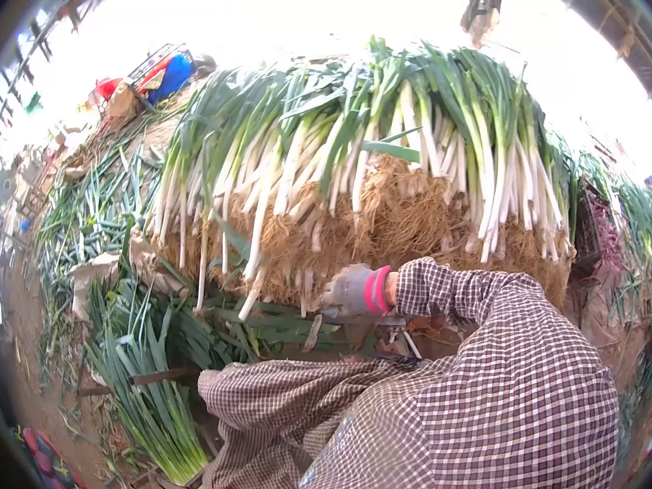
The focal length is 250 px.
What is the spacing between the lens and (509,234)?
56.8 cm

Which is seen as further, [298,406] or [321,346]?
[321,346]

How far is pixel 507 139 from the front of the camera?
20.60 inches

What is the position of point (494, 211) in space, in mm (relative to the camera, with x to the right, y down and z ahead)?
(431, -87, 537)

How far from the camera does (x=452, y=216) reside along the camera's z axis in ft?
1.945

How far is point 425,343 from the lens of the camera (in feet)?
2.623

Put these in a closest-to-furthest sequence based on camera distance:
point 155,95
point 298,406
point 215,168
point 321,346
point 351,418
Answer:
point 351,418 < point 298,406 < point 215,168 < point 321,346 < point 155,95

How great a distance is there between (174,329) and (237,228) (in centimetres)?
54.4

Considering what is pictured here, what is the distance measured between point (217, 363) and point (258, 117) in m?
0.848

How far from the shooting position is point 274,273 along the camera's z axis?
638mm

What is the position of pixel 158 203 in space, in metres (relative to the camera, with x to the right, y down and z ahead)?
(-0.554, -0.135, 0.685)

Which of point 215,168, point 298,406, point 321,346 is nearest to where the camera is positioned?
point 298,406

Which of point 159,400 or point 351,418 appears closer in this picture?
point 351,418

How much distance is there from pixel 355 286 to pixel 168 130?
1565 mm

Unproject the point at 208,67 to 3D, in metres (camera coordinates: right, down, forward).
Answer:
(-0.932, -1.362, 1.419)

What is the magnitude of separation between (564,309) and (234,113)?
1686 millimetres

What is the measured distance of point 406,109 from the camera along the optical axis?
58.6 centimetres

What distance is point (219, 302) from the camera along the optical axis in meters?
0.809

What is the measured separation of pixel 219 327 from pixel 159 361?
261mm

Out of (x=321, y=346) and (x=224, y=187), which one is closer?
(x=224, y=187)

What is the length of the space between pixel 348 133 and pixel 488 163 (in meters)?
0.389

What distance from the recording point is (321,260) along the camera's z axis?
63.8cm

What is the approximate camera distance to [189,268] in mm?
727
